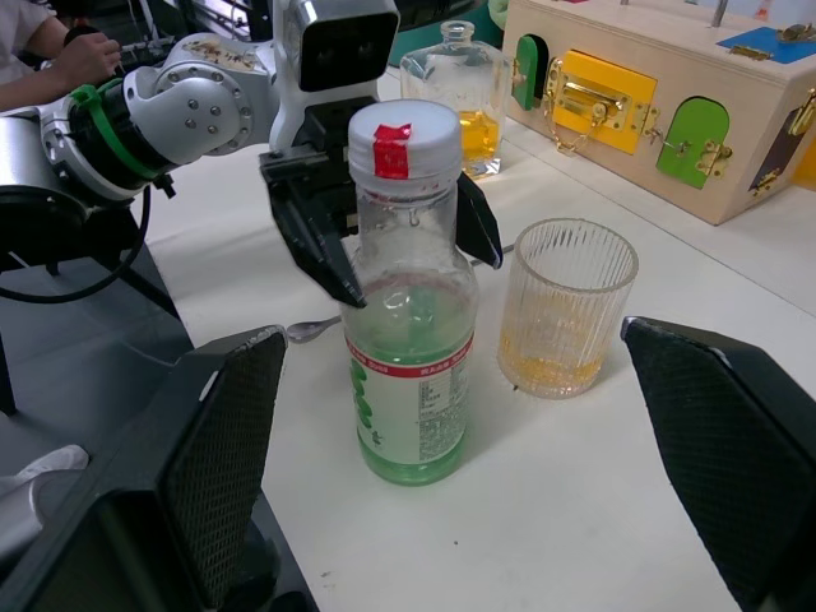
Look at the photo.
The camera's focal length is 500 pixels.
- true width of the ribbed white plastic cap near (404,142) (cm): 3.7
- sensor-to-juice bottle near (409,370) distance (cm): 21.4
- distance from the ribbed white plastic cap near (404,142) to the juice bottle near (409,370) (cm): 9.8
